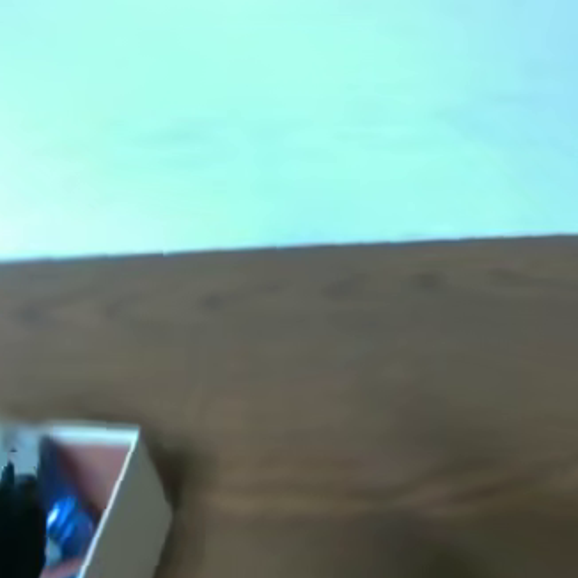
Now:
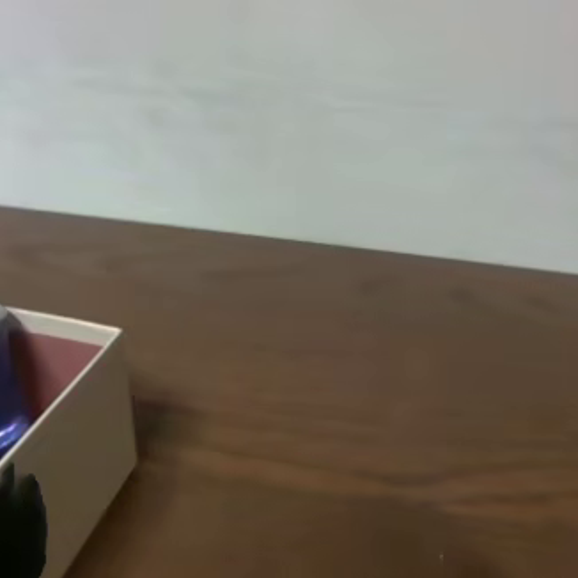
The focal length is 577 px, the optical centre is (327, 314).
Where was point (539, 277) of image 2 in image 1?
[500, 246]
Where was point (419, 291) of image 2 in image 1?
[390, 285]
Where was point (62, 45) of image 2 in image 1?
[13, 108]
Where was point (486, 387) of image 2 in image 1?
[456, 381]
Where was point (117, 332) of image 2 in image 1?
[137, 434]
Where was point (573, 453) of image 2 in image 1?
[532, 436]
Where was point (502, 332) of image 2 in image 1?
[468, 317]
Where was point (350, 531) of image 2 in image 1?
[353, 545]
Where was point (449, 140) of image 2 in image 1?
[397, 138]
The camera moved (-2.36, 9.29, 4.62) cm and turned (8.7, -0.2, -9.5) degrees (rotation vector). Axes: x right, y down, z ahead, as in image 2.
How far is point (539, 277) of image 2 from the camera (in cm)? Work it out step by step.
In image 1: (500, 246)
Lens distortion: small
Without the rotation = (500, 246) rotated by (-8.7, 0.2, 9.5) degrees = (503, 363)
Parallax in y = 363 - 277 = 86 px
Pixels from centre = 363 - 314 = 49 px
Depth = (focal length · move down - pixels from centre · move ahead) / parallax = (577 · 9.29 - 49 · 4.62) / 86 = (5360.33 - 226.38) / 86 = 5133.95 / 86 = 59.7 cm
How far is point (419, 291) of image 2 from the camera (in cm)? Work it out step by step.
In image 1: (390, 285)
Lens distortion: small
Without the rotation = (390, 285) rotated by (-8.7, 0.2, 9.5) degrees = (389, 384)
Parallax in y = 384 - 291 = 93 px
Pixels from centre = 384 - 314 = 70 px
Depth = (focal length · move down - pixels from centre · move ahead) / parallax = (577 · 9.29 - 70 · 4.62) / 93 = (5360.33 - 323.4) / 93 = 5036.93 / 93 = 54.2 cm
